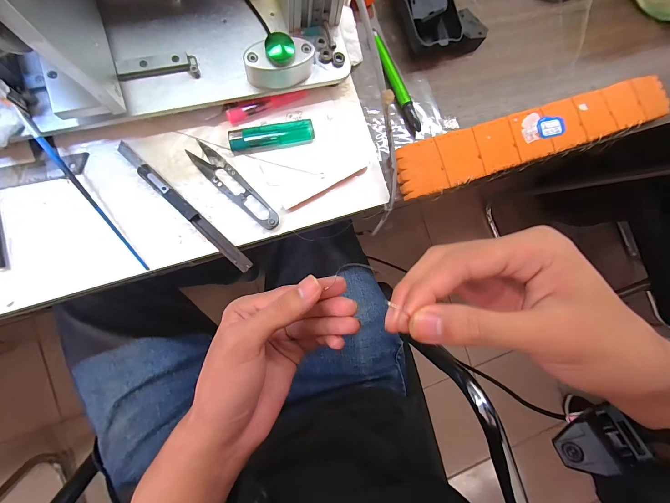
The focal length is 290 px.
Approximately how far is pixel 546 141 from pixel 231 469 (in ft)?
1.359

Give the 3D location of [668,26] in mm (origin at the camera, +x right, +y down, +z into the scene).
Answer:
(423, -285, 367)

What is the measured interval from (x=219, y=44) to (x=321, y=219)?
0.177 metres

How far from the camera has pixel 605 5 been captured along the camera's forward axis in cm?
35.1

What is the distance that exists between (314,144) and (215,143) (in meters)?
0.093

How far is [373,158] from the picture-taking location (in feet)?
0.956

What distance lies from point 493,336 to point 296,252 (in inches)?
12.78

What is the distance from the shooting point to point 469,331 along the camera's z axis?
0.436 feet

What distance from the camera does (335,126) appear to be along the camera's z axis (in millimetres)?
289

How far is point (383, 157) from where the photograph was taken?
0.296 meters

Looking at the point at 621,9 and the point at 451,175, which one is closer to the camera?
the point at 451,175

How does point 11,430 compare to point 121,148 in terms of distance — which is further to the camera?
point 11,430

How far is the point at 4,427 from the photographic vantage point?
1.003m

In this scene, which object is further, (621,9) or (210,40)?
(621,9)

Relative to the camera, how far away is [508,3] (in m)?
0.333

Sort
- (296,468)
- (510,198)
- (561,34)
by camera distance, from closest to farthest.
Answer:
1. (296,468)
2. (561,34)
3. (510,198)

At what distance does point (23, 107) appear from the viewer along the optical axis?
219 mm

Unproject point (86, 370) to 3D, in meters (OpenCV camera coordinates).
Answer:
(-0.298, 0.142, 0.347)

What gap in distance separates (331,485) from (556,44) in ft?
1.793

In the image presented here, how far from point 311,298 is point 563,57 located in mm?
416

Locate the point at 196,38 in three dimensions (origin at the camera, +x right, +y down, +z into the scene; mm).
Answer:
(-120, -185, 251)

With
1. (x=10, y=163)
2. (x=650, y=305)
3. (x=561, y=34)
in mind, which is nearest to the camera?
(x=10, y=163)

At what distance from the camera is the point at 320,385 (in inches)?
13.76
